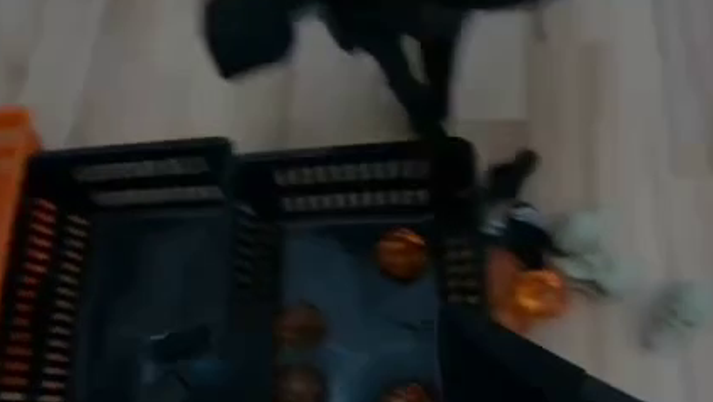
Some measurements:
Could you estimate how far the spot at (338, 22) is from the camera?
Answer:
24.9 centimeters
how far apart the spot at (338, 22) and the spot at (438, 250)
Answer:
12.0 centimeters
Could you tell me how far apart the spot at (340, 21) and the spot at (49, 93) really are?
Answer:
21.5 centimeters
